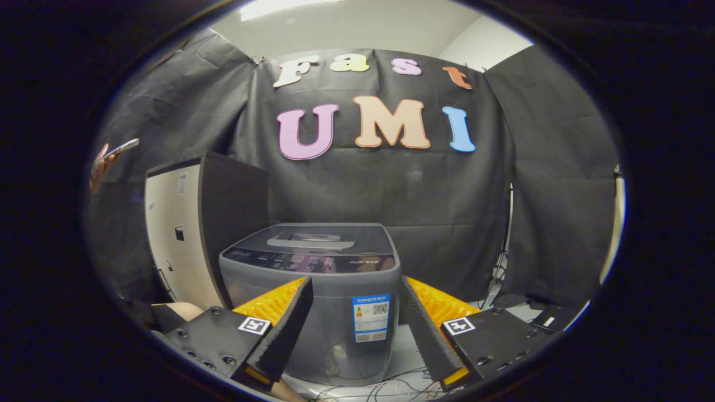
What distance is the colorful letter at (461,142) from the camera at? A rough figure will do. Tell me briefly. Roughly 74 cm.
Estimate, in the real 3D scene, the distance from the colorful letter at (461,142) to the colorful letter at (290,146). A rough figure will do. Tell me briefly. Close to 81 cm.
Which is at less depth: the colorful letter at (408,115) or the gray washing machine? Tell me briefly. That's the gray washing machine.
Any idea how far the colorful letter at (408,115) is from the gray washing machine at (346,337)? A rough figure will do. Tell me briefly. My estimate is 92 cm.
